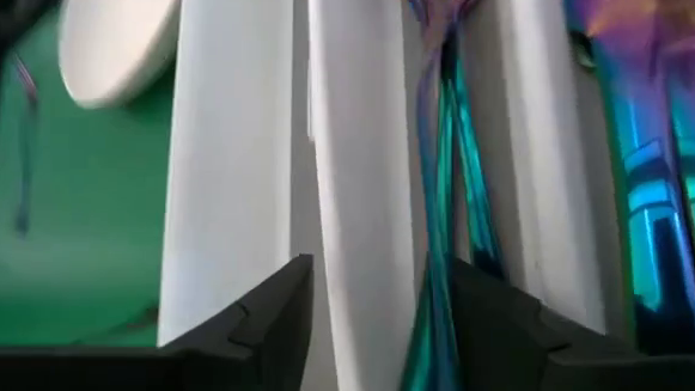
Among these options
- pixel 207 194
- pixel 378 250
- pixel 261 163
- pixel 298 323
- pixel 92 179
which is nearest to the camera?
pixel 298 323

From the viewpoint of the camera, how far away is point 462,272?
9.2cm

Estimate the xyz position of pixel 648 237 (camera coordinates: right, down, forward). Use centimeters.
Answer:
(6.7, 0.9, 8.6)

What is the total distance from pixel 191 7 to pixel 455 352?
155 mm

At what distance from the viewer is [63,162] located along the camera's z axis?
0.356 meters

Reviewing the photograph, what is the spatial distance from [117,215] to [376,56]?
23.2cm

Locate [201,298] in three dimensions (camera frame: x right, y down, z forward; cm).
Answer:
(-5.2, 3.7, 13.5)

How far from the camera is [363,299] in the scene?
115 mm

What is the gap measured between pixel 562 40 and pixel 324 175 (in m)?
0.071

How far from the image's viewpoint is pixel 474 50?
12.5 centimetres

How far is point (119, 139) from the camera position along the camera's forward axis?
0.963 feet

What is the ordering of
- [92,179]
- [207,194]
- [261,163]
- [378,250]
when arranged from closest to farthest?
[378,250]
[207,194]
[261,163]
[92,179]

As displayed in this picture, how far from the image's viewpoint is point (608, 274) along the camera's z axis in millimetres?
91

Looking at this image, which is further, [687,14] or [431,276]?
[431,276]

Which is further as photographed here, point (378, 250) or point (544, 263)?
point (378, 250)

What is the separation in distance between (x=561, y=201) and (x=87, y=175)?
354 mm

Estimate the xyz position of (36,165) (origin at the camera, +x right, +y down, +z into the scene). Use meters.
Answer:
(-0.334, -0.032, 0.405)

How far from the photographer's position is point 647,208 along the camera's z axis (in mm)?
88

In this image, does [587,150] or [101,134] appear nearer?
[587,150]

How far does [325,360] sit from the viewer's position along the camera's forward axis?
148mm

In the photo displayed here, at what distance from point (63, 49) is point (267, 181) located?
0.274 metres

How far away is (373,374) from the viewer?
11.3 centimetres

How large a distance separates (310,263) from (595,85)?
0.286 ft
